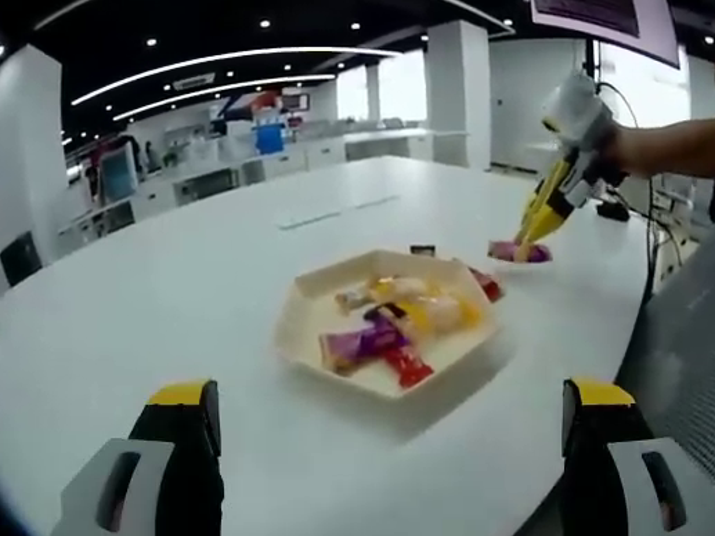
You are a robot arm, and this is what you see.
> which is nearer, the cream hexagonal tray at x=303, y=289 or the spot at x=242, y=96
the cream hexagonal tray at x=303, y=289
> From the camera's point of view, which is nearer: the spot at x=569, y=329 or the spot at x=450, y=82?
the spot at x=569, y=329
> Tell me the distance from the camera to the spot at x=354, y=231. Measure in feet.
1.7 feet
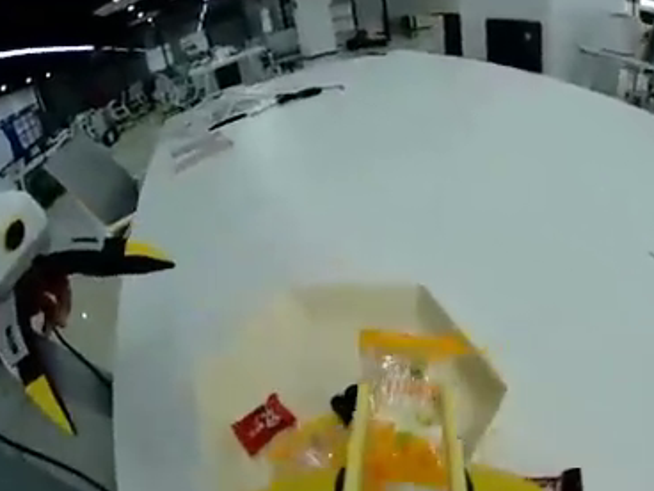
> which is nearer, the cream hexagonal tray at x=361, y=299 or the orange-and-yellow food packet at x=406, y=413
the orange-and-yellow food packet
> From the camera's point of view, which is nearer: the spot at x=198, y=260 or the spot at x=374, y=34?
the spot at x=198, y=260
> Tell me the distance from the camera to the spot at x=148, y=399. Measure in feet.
1.0 feet
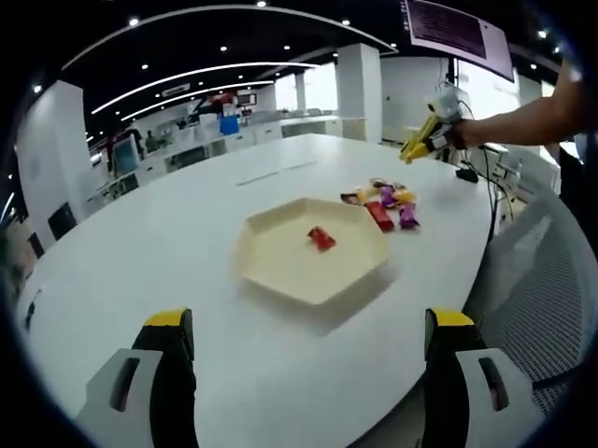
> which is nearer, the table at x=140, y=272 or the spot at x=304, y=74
the table at x=140, y=272
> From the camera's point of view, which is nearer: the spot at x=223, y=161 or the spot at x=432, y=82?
the spot at x=223, y=161
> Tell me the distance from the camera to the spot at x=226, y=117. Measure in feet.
6.9 feet
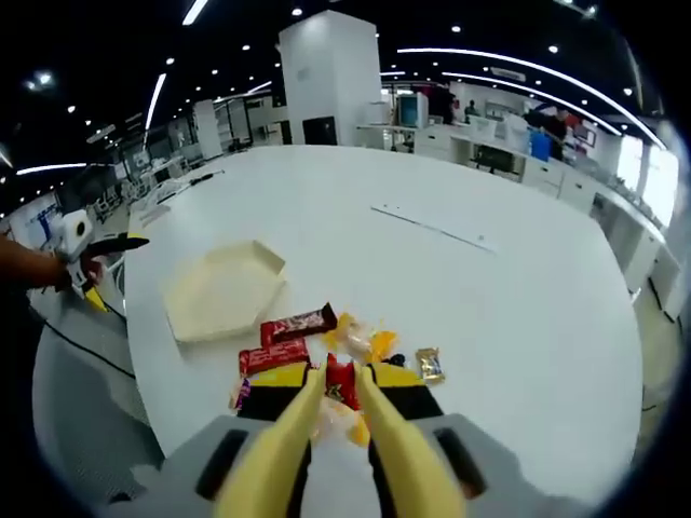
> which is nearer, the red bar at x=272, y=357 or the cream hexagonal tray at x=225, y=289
the red bar
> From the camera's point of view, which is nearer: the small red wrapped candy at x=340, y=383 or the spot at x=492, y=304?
the small red wrapped candy at x=340, y=383
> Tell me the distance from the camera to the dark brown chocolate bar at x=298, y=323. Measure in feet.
0.9 feet
